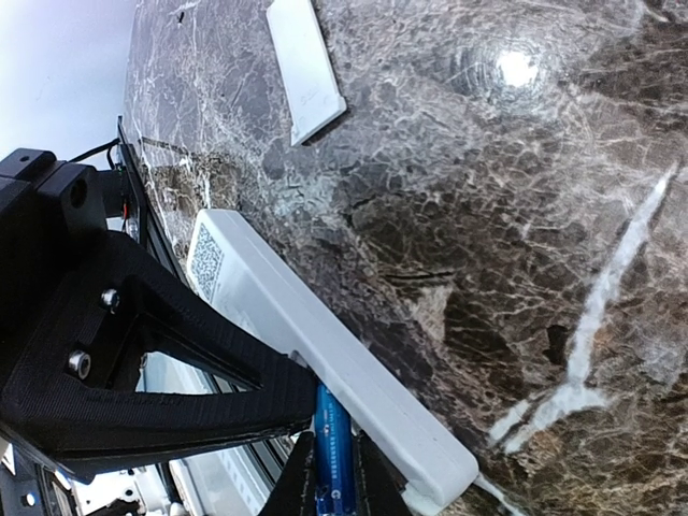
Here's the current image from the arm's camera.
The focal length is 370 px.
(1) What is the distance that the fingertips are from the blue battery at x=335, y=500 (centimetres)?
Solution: 1.8 cm
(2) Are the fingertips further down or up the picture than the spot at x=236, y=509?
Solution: up
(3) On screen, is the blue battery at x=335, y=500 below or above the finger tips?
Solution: below
